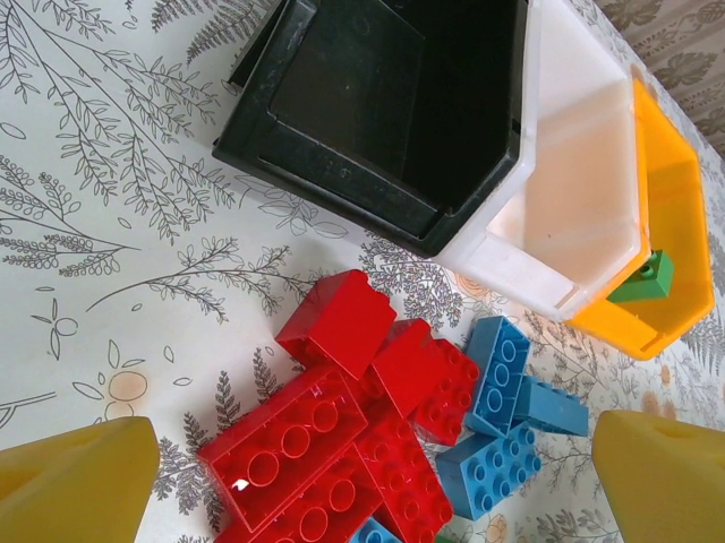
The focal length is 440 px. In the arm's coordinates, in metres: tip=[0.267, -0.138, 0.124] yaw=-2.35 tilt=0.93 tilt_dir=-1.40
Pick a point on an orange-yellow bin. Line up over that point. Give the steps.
Orange-yellow bin: pixel (642, 327)
Going straight down, the gripper lands at: (208, 412)
Offset right in the image ~ 0.302 m
Offset up in the image ~ 0.050 m
Image right, in the arm's axes = (cos(yaw), sin(yaw)) = (cos(-2.35), sin(-2.35)) = (-0.703, -0.711)
Image up, in the arm's axes = (-sin(yaw), cos(yaw)) = (0.711, -0.703)
Move = offset right * image right + offset up * image up = 0.302 * (-0.703, -0.711) + 0.050 * (0.711, -0.703) = (-0.177, -0.250) m
Goal = tip + move = (0.267, -0.138) + (-0.177, -0.250) = (0.090, -0.388) m
Length of the move = sqrt((-0.177)**2 + (-0.250)**2) = 0.306 m
Lined up before moving (within 0.02 m)? 0.306 >= 0.02, so no
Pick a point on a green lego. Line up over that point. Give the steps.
Green lego: pixel (650, 283)
Going straight down, the gripper lands at: (208, 412)
Offset right in the image ~ 0.284 m
Offset up in the image ~ 0.078 m
Image right, in the arm's axes = (cos(yaw), sin(yaw)) = (cos(-2.35), sin(-2.35)) = (-0.703, -0.711)
Image up, in the arm's axes = (-sin(yaw), cos(yaw)) = (0.711, -0.703)
Move = offset right * image right + offset up * image up = 0.284 * (-0.703, -0.711) + 0.078 * (0.711, -0.703) = (-0.144, -0.257) m
Goal = tip + move = (0.267, -0.138) + (-0.144, -0.257) = (0.123, -0.395) m
Length of the move = sqrt((-0.144)**2 + (-0.257)**2) = 0.295 m
Lined up before moving (within 0.02 m)? 0.295 >= 0.02, so no
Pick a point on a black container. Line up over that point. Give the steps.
Black container: pixel (378, 110)
Going straight down, the gripper lands at: (208, 412)
Offset right in the image ~ 0.085 m
Offset up in the image ~ 0.171 m
Image right, in the arm's axes = (cos(yaw), sin(yaw)) = (cos(-2.35), sin(-2.35)) = (-0.703, -0.711)
Image up, in the arm's axes = (-sin(yaw), cos(yaw)) = (0.711, -0.703)
Move = offset right * image right + offset up * image up = 0.085 * (-0.703, -0.711) + 0.171 * (0.711, -0.703) = (0.062, -0.181) m
Goal = tip + move = (0.267, -0.138) + (0.062, -0.181) = (0.329, -0.319) m
Length of the move = sqrt(0.062**2 + (-0.181)**2) = 0.191 m
Lined up before moving (within 0.02 m)? 0.191 >= 0.02, so no
